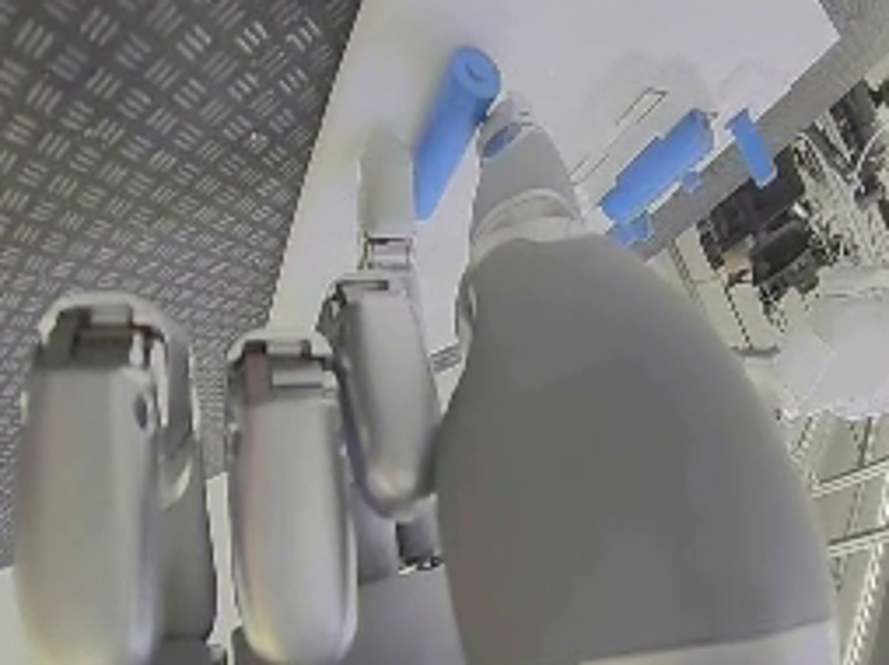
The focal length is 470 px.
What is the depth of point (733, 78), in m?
0.24
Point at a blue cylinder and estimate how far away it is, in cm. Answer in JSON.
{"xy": [684, 145], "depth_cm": 19.4}
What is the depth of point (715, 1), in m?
0.16
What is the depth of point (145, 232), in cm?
11.4
